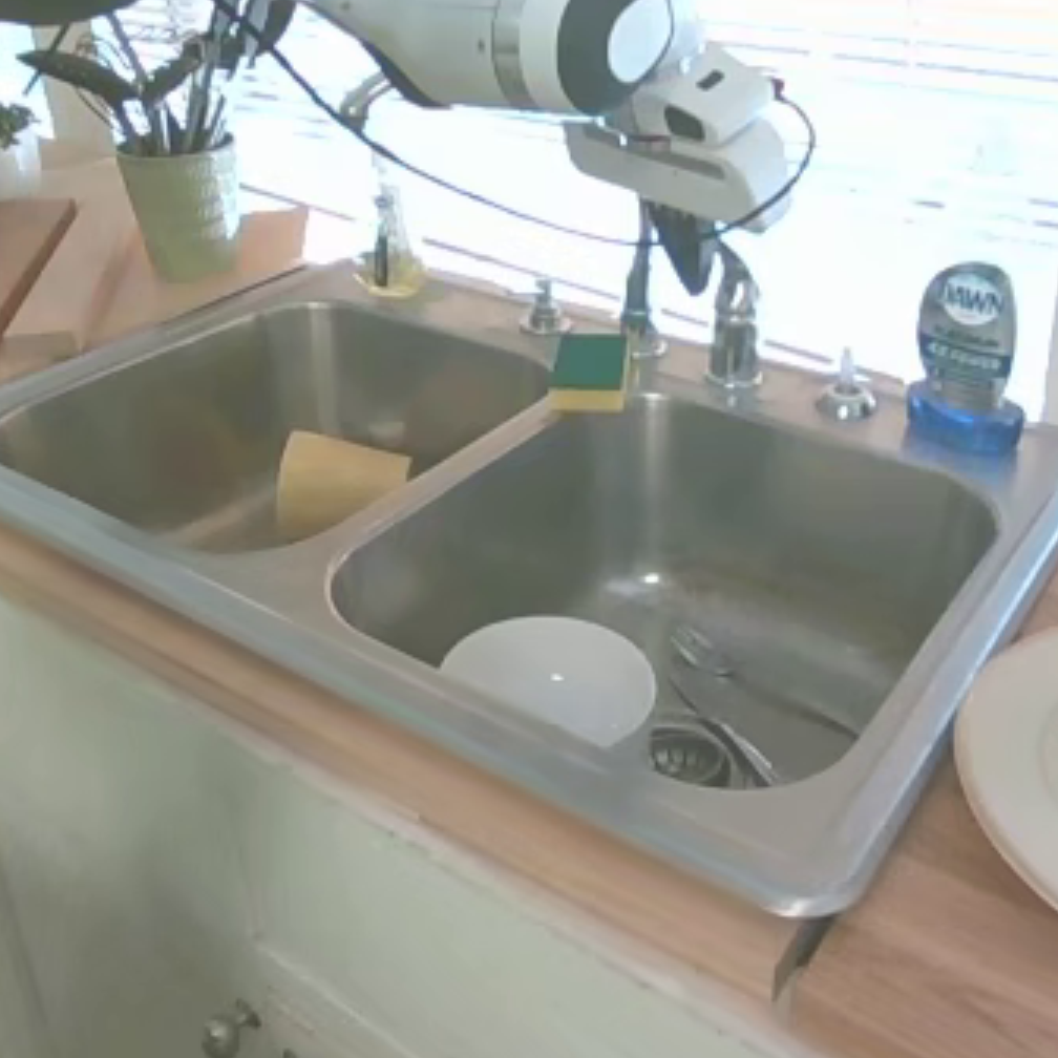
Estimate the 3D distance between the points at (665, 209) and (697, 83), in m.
0.13
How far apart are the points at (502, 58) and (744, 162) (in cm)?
18.2
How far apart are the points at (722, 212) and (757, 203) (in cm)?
3.7
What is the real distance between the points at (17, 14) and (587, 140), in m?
0.57
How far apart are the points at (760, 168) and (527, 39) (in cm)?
19.3
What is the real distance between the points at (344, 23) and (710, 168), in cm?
26.5
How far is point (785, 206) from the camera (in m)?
0.85
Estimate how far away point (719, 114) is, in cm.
80.1
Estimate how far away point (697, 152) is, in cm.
82.6
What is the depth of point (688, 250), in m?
0.94
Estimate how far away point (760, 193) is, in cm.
83.0
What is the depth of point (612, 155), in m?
0.92
